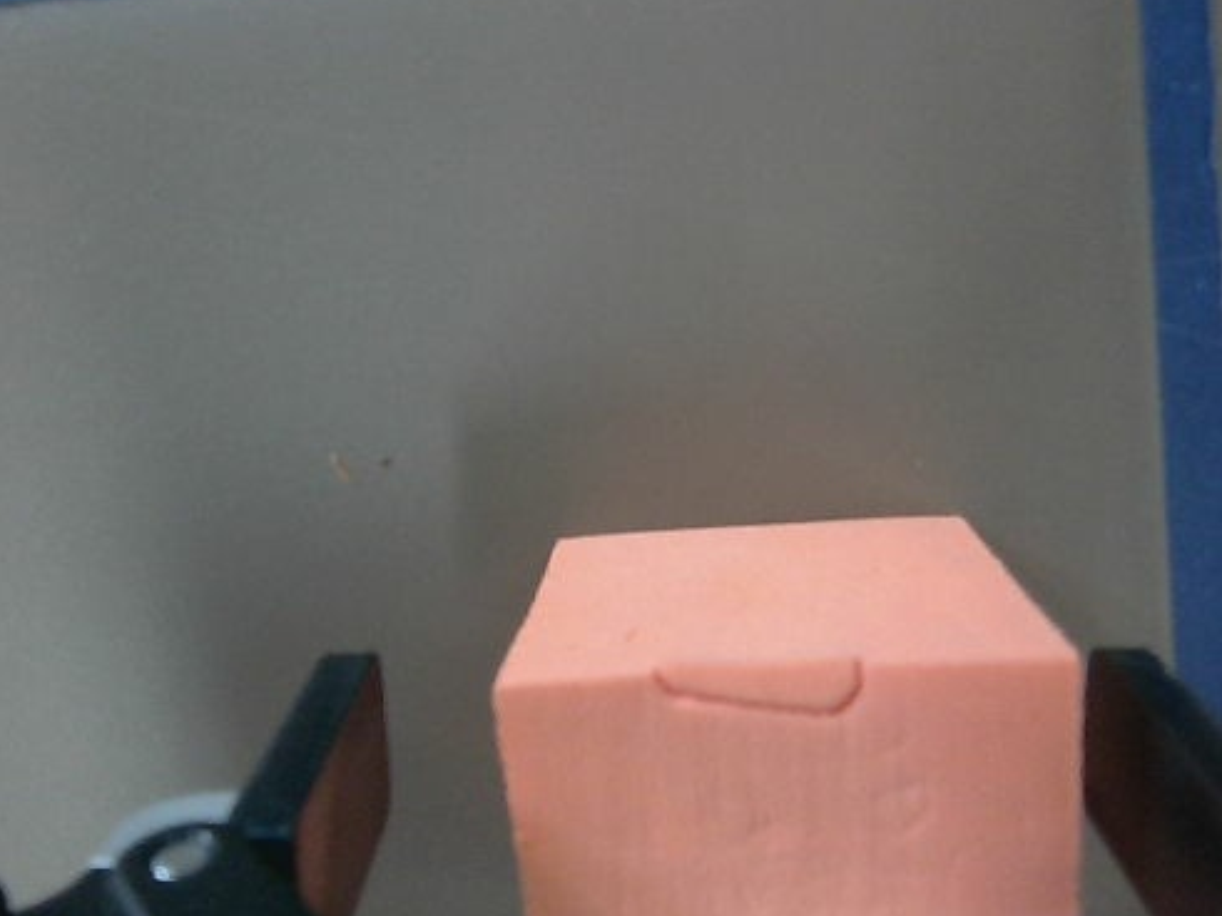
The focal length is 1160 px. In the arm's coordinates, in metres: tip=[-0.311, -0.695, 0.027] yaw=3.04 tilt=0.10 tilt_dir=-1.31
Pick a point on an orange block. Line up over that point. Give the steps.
Orange block: pixel (790, 745)
Going straight down, the gripper lands at: (732, 682)
Gap right in the picture ≈ 0.005 m
Gap up in the picture ≈ 0.010 m (as if seen from straight overhead; perspective puts the point's pixel below the landing spot)
Picture right, in the arm's axes = (cos(yaw), sin(yaw)) = (cos(3.04), sin(3.04)) = (-0.995, 0.101)
Picture up, in the arm's axes = (-sin(yaw), cos(yaw)) = (-0.101, -0.995)
Move = gap right × picture right + gap up × picture up = 0.005 × (-0.995, 0.101) + 0.010 × (-0.101, -0.995) = (-0.006, -0.009) m
Goal = tip + move = (-0.311, -0.695) + (-0.006, -0.009) = (-0.317, -0.704) m
Distance to move = √((-0.006)² + (-0.009)²) = 0.011 m
Lined up already (within 0.02 m)? 0.011 < 0.02, so yes
